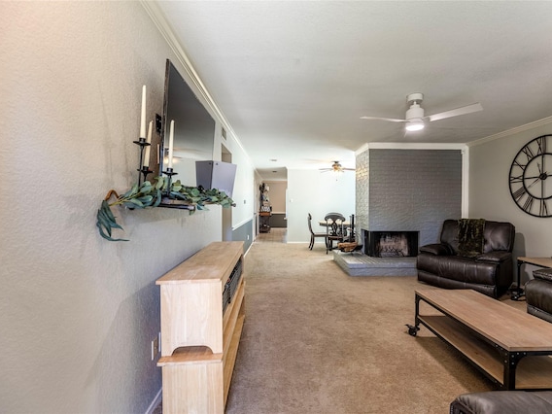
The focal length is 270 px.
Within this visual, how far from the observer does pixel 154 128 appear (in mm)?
1668

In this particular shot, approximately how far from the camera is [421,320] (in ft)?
7.91

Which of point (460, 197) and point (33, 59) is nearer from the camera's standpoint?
point (33, 59)

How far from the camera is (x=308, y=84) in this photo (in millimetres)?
2509

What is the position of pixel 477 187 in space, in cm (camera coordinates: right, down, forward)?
(370, -36, 472)

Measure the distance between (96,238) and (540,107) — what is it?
4.48 metres

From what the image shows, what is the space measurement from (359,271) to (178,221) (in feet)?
11.4

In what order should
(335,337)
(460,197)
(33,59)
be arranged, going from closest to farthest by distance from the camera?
(33,59) < (335,337) < (460,197)

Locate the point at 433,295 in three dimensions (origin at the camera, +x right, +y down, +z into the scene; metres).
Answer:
(1.44, 0.81, 2.36)

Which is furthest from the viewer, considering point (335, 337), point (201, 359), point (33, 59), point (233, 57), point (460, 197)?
point (460, 197)

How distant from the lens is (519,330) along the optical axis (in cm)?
166

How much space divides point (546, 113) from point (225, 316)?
442 cm

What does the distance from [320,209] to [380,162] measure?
3.42 metres

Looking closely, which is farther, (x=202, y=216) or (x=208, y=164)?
(x=202, y=216)

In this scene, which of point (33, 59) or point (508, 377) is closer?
point (33, 59)

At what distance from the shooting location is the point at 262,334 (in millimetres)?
2554

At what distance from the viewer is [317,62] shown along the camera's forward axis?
2116 mm

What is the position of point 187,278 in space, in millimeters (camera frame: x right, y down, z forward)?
(-455, 369, 1410)

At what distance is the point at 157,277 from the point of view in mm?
1707

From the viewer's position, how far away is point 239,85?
8.42 ft

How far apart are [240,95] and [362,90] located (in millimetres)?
1252

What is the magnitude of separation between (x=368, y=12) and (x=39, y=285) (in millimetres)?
1985

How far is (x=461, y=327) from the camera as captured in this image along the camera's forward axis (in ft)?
7.34
